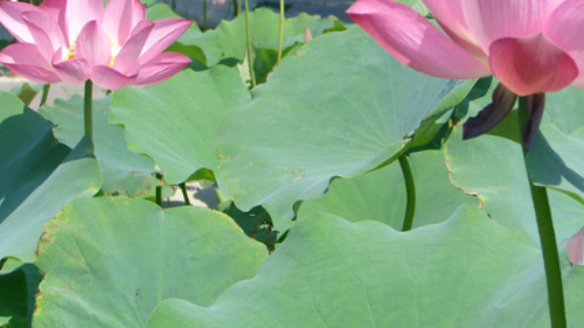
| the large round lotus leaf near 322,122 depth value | 1.4 m |
